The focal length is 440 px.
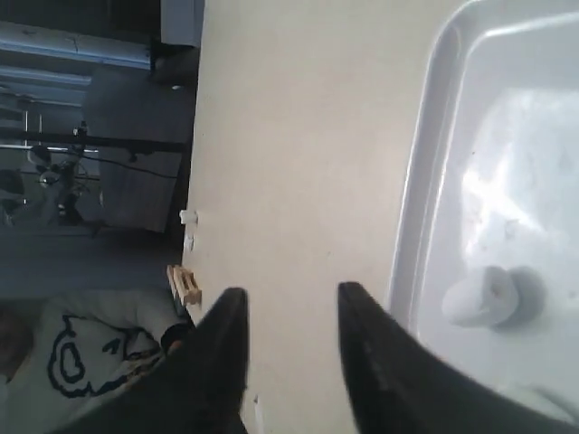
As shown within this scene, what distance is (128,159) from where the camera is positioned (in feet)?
5.379

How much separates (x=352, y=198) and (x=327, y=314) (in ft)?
0.306

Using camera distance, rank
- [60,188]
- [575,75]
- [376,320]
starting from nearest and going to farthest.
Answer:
[376,320], [575,75], [60,188]

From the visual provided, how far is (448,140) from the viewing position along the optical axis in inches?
8.99

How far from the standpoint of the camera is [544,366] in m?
0.173

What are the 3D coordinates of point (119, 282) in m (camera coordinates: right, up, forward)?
(-0.552, -0.278, 1.471)

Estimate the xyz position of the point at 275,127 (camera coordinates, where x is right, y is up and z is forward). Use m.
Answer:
(-0.013, 0.075, 0.469)

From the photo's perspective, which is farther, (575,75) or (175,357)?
(575,75)

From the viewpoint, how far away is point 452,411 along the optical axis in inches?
2.46

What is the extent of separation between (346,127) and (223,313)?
0.249 m

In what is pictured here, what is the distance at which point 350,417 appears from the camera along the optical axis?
30.3 cm

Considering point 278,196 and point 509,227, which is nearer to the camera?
point 509,227

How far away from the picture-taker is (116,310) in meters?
1.301

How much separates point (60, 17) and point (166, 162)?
1335 millimetres

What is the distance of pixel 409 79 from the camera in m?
0.265

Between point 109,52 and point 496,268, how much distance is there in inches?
135.23

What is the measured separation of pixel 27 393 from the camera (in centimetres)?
122.1

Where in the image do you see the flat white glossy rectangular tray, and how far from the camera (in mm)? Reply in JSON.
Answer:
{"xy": [434, 181], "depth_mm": 235}
